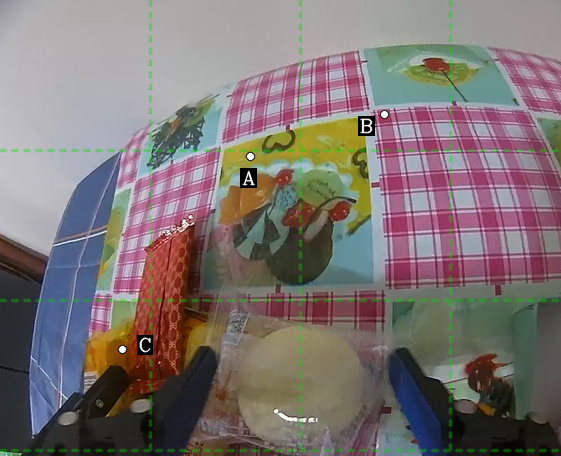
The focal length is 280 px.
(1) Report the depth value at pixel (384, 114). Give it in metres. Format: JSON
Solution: {"result_m": 0.170}
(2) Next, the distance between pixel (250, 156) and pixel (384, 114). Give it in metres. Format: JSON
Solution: {"result_m": 0.101}
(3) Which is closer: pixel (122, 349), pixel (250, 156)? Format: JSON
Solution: {"result": "pixel (122, 349)"}
